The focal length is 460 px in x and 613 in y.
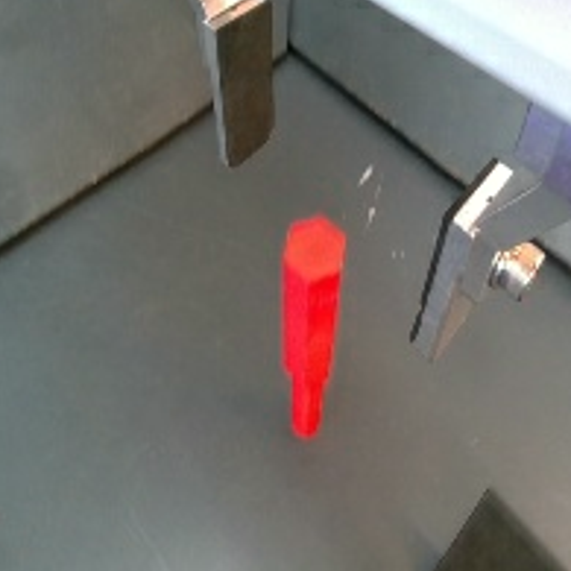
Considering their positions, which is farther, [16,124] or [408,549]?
[16,124]

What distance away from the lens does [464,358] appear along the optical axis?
25.5 centimetres

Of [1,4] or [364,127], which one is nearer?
[1,4]

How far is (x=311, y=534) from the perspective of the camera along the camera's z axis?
0.209 m

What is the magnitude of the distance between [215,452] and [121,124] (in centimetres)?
18.9

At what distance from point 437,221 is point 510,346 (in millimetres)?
81

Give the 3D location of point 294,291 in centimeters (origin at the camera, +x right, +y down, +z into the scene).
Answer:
(0.3, 0.2, 16.3)

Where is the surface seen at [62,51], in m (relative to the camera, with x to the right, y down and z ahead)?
(-0.142, -0.112, 0.301)

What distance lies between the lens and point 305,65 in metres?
0.393

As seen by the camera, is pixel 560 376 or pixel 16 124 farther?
pixel 16 124

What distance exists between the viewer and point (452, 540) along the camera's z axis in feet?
0.681

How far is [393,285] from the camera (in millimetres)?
280

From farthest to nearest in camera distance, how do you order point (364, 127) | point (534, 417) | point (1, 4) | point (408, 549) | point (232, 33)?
point (364, 127) → point (1, 4) → point (534, 417) → point (408, 549) → point (232, 33)

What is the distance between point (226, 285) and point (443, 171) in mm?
167

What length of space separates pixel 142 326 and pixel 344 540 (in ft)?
0.468

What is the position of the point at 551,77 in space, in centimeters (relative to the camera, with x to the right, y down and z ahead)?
(3.9, -2.3, 6.6)

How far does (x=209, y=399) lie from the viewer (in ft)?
0.797

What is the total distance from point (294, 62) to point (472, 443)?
0.275 meters

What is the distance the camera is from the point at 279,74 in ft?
1.268

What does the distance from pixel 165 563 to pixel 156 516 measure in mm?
17

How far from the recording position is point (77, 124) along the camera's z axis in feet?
1.007

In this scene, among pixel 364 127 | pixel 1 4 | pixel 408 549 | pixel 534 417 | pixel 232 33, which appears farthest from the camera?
pixel 364 127

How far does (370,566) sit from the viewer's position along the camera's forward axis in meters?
0.202
